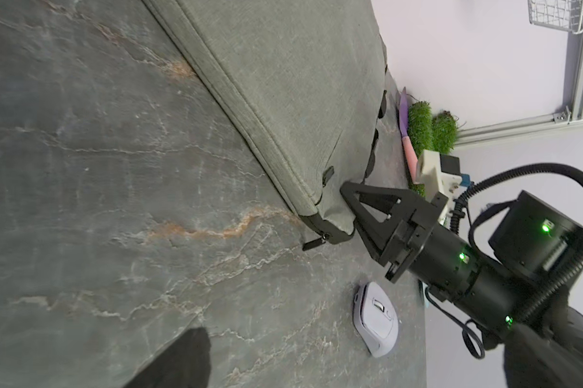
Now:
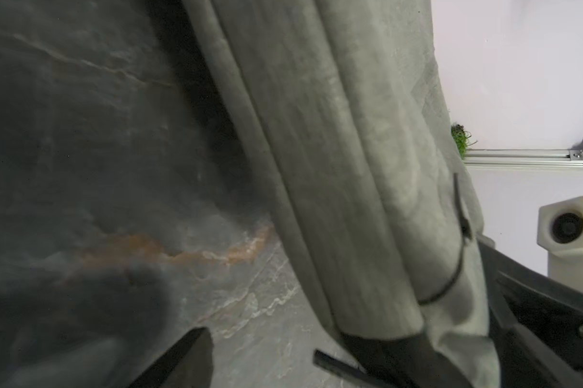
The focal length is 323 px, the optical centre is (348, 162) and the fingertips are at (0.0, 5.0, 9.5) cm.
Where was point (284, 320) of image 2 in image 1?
[271, 273]
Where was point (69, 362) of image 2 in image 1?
[152, 277]
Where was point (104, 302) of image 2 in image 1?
[162, 253]
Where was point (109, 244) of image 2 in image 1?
[160, 227]
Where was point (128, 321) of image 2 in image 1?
[174, 262]
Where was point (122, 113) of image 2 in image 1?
[157, 169]
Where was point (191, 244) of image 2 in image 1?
[200, 227]
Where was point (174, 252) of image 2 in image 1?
[192, 231]
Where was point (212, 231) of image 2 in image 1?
[211, 220]
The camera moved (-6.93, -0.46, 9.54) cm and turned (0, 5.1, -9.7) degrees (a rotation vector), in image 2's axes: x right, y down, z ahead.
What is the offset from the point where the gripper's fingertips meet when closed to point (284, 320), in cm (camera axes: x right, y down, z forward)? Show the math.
In image 1: (271, 273)
Lens distortion: small
Corrected for the turn = (271, 273) rotated by (0, -5.1, 9.7) degrees = (222, 259)
Disparity in x = 222 - 284 = -62 px
Pixels from centre = 222 - 348 = -126 px
Depth = (focal length · move right - pixels from centre · move ahead) / disparity = (323 · (-6.93) - (-126) · 9.54) / (-62) = (-2238.39 - (-1202.04)) / (-62) = -1036.35 / (-62) = 16.7 cm
Right of the camera ≈ -3.3 cm
Down from the camera ≈ 7.7 cm
From the fingertips = (right, down, depth) - fingertips = (-3.3, 7.7, 16.7) - (0.0, 5.0, 9.5) = (-3.3, 2.7, 7.2) cm
Between the fingers? no
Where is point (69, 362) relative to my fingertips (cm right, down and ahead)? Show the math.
In image 1: (152, 277)
Lens distortion: small
Corrected for the turn = (152, 277) rotated by (0, -5.1, 9.7) degrees = (92, 245)
Disparity in y = 245 - 362 = -117 px
Pixels from centre = 245 - 162 = 83 px
Depth = (focal length · move down - pixels from centre · move ahead) / disparity = (323 · (-0.46) - 83 · 9.54) / (-117) = (-148.58 - 791.82) / (-117) = -940.4 / (-117) = 8.0 cm
Right of the camera ≈ -7.0 cm
Down from the camera ≈ 4.7 cm
From the fingertips = (right, down, depth) - fingertips = (-7.0, 4.7, 8.0) - (0.0, 5.0, 9.5) = (-7.0, -0.3, -1.5) cm
Between the fingers? no
